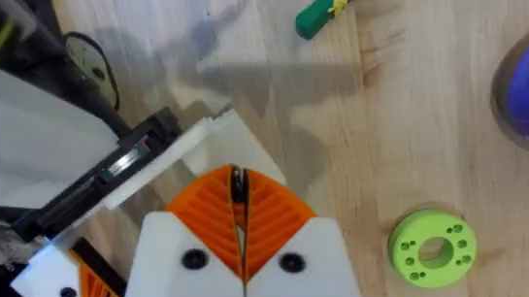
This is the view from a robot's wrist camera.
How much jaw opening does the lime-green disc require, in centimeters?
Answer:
8.6 cm.
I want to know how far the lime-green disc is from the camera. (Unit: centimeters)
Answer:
37.5 cm.
